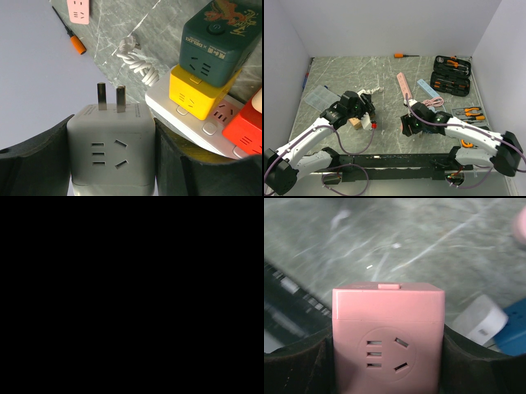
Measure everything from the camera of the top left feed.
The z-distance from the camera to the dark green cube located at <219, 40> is 6 inches.
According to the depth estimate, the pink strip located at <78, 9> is 15 inches from the camera.
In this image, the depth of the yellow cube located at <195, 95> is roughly 8 inches.
